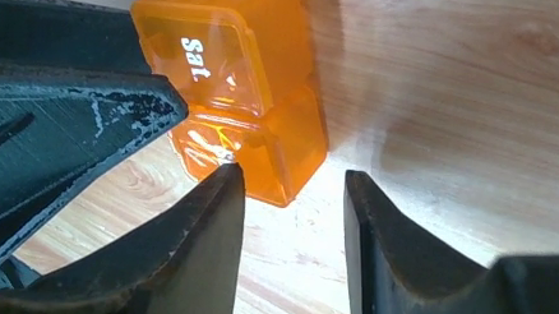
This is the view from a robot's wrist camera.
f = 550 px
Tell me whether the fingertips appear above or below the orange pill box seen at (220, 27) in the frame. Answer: below
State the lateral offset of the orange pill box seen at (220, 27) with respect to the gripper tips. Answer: 0.016 meters to the left
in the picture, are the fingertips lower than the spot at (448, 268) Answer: no
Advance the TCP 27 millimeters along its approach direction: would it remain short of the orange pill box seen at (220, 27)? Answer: no
